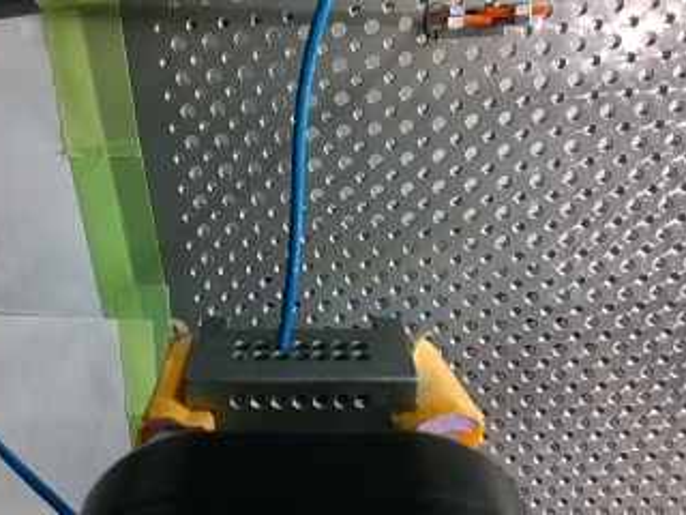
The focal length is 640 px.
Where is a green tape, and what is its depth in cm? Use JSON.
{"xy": [84, 26], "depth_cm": 40.5}
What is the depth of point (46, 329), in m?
0.485
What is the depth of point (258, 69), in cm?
40.4
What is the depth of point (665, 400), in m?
0.460
